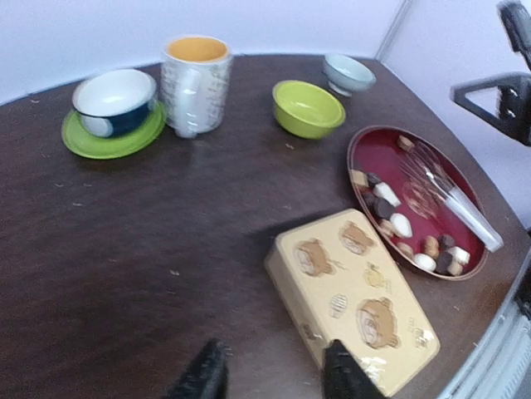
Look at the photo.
**Question:** To get my fingers lined up with the bear-print tin at x=343, y=290, which way and how far do I move sideways? Use mm. Number only. Use signs: + is right.
**Answer:** 66

**Question:** how far forward must the claw go to be level with the bear-print tin at x=343, y=290
Use mm. Number only.
**Answer:** 138

**Question:** Should the TCP slide left or right to align with the red plate at x=375, y=153?
**Answer:** right

**Question:** What distance along the pointing axis separates the jaws from the chocolate at x=382, y=208? Use mm. Number only.
**Answer:** 276

**Question:** is the gripper right of the chocolate at x=382, y=208
**Answer:** no

**Question:** Would a 200 mm advance of the TCP along its approach vector fall short of the red plate at x=375, y=153?
**Answer:** yes

